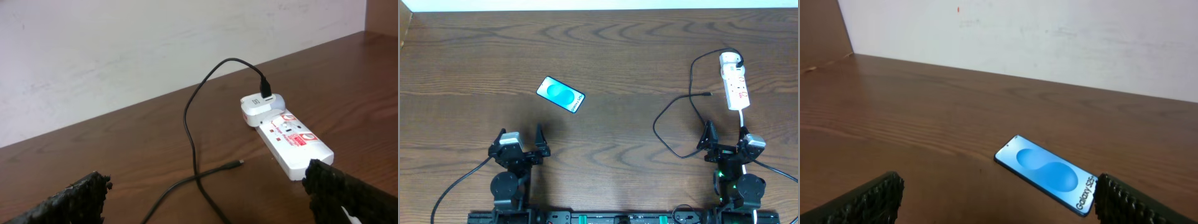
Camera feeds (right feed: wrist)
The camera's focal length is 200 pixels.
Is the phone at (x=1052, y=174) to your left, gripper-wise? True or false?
false

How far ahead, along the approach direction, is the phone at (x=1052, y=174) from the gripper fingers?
166 millimeters

